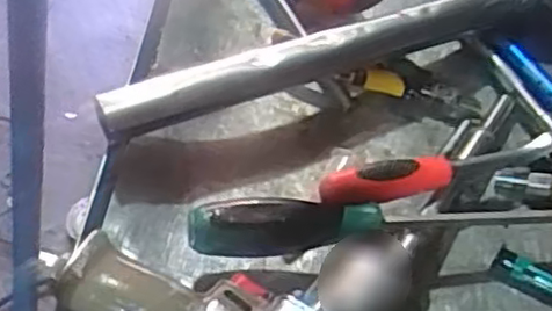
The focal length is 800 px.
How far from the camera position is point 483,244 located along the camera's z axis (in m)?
0.530

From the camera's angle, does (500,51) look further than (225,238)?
Yes

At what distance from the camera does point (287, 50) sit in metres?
0.536

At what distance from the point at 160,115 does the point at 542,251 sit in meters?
0.264

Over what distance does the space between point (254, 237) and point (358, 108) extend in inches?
6.56

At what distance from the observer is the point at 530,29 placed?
0.617 m

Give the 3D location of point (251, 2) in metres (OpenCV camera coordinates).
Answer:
(-0.020, -0.119, 0.632)

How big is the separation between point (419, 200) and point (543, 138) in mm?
100

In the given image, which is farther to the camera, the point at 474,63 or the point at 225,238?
the point at 474,63

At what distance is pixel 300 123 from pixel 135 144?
124 millimetres

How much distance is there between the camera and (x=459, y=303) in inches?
20.09

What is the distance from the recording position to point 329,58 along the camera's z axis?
54.7 centimetres

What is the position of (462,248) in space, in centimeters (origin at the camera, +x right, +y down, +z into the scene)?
(12.0, 6.1, 52.7)

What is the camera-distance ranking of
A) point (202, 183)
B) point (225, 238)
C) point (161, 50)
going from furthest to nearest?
point (161, 50), point (202, 183), point (225, 238)

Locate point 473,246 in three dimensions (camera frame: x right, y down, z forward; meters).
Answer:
(0.128, 0.059, 0.528)

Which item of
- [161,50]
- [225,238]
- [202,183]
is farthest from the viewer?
[161,50]

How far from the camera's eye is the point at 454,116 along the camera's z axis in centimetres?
59.1

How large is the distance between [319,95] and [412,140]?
0.074 meters

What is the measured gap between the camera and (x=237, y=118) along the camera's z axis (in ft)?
1.883

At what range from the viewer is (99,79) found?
5.156 feet

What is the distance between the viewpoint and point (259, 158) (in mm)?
559

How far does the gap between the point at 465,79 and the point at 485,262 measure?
0.503ft
